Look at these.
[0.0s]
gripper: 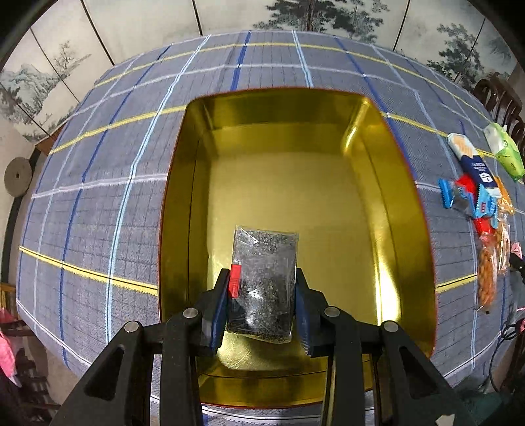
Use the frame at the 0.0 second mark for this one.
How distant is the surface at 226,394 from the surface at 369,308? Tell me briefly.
Close to 138 mm.
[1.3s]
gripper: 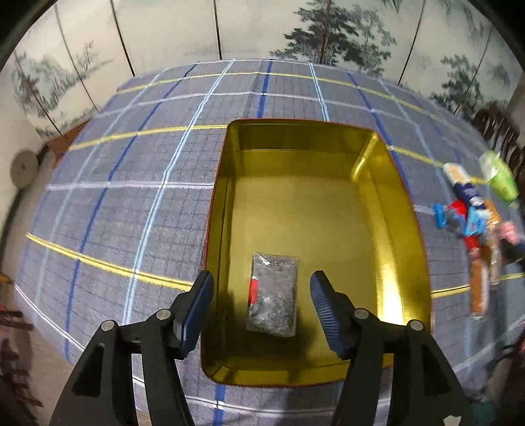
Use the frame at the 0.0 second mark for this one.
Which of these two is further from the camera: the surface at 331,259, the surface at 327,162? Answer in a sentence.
The surface at 327,162 is deeper.
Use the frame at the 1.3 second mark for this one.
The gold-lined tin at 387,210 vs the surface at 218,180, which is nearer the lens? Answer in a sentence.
The surface at 218,180 is closer.
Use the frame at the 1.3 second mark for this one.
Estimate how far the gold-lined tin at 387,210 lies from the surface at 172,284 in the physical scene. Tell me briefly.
Close to 235 mm.
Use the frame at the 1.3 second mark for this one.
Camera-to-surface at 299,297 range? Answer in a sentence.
The camera is 166 mm from the surface at 299,297.
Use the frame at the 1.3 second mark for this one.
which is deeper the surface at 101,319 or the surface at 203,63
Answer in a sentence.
That would be the surface at 203,63.
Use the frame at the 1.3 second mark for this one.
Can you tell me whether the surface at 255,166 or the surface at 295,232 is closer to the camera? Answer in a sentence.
The surface at 295,232 is closer.
